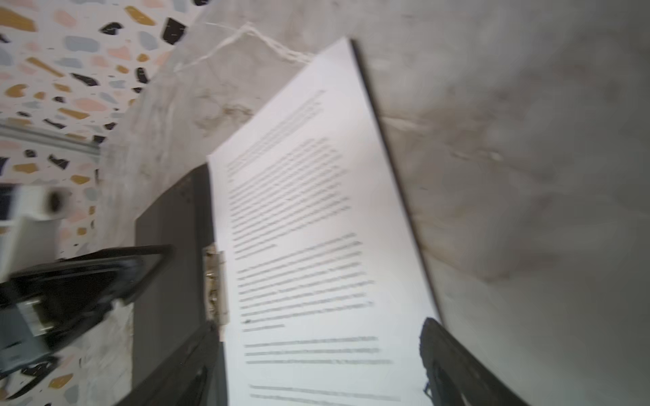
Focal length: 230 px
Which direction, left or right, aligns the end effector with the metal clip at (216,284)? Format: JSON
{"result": "left"}
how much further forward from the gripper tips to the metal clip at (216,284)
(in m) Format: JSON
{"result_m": 0.129}
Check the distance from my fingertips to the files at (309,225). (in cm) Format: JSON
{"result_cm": 10.2}
